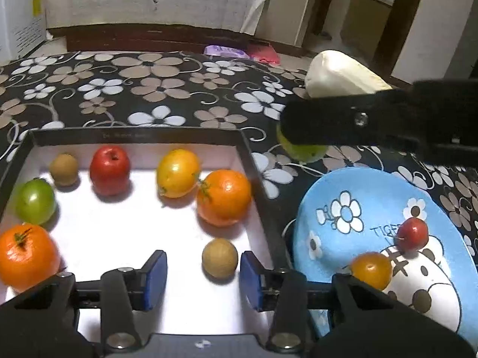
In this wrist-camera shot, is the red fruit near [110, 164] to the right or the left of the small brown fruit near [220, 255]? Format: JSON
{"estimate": "left"}
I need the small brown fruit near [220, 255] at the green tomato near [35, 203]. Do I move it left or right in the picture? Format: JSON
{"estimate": "left"}
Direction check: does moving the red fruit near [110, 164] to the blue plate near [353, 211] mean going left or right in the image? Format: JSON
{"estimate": "right"}
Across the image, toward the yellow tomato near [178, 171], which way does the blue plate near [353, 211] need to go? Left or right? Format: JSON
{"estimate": "left"}
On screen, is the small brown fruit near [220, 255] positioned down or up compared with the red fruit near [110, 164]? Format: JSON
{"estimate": "down"}
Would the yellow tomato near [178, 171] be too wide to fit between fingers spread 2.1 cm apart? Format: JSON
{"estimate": true}
